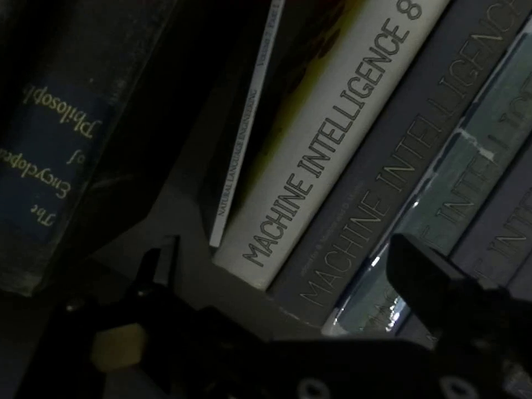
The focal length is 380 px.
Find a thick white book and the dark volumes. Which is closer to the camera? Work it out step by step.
Thick white book: pixel (324, 144), depth ≈ 22.5 cm
Dark volumes: pixel (50, 138), depth ≈ 15.2 cm
Comparison: 15.2 < 22.5
Closer to the camera: dark volumes
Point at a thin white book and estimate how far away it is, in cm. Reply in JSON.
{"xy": [245, 128], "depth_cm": 20.4}
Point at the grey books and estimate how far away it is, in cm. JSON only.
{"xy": [407, 155], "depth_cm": 22.0}
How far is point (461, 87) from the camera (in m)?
0.216
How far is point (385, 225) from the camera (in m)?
0.226
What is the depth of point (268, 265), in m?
0.235
